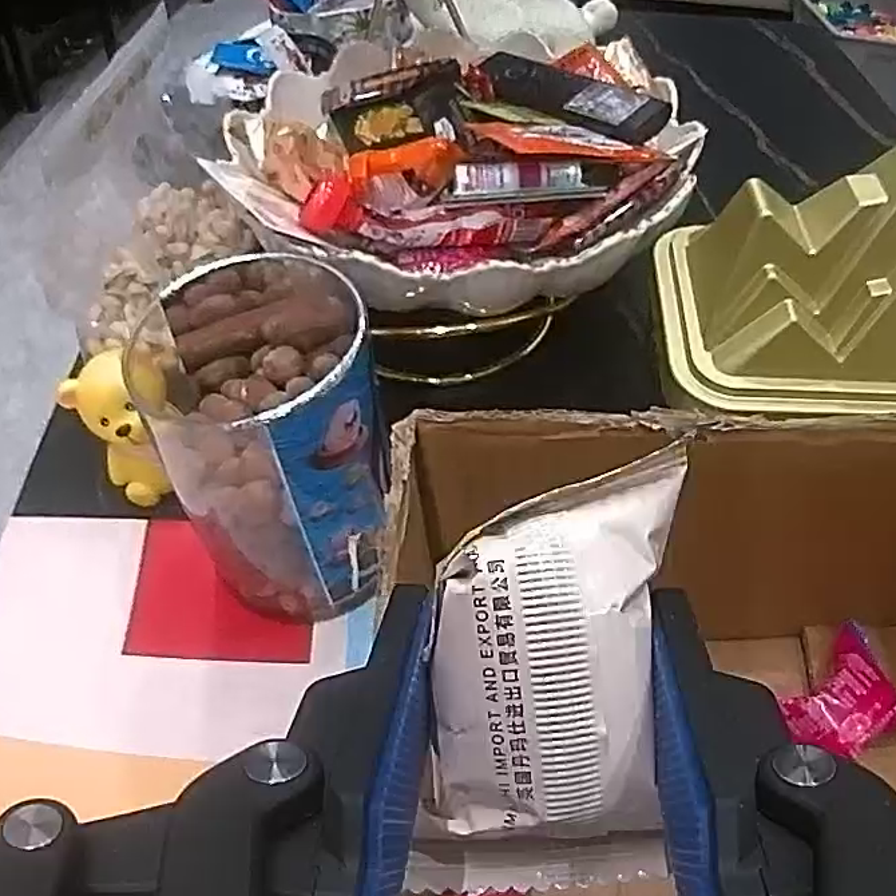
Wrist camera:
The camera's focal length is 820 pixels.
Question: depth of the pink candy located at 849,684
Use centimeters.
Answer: 29.7 centimeters

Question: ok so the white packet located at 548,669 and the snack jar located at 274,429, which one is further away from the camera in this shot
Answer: the snack jar

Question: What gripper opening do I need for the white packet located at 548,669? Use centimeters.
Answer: 2.8 centimeters

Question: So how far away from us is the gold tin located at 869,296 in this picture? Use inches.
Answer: 12.5 inches

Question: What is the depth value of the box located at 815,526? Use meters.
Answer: 0.288 meters

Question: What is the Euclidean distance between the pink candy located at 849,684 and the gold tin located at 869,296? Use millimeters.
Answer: 157 millimeters

